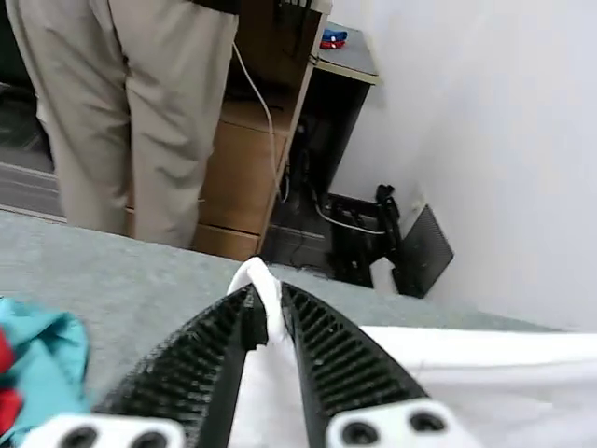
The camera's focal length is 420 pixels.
Estimate the true distance between the spot at <298, 258> and the wooden cabinet at <247, 159>. A rough figure will do.
About 49 cm.

Quick one: depth of the spot at <30, 340>? A rough figure will do.
About 43 cm.

depth from camera for the wooden cabinet at <247, 159>
A rough figure will do.
About 96 cm.

Can you tell how far the spot at <484, 211> is from the camera? A rough figure will do.
About 91 cm.

